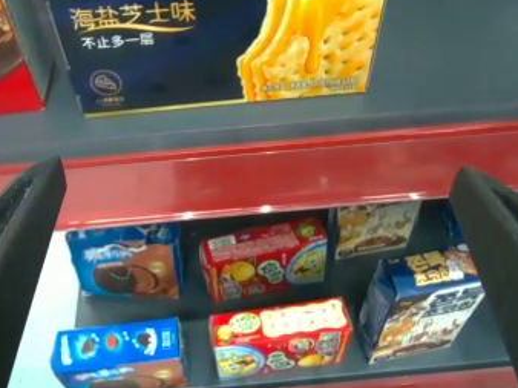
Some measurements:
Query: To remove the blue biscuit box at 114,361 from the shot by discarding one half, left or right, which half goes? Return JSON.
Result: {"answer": "left"}
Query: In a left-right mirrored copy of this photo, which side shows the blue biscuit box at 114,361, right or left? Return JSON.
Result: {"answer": "right"}
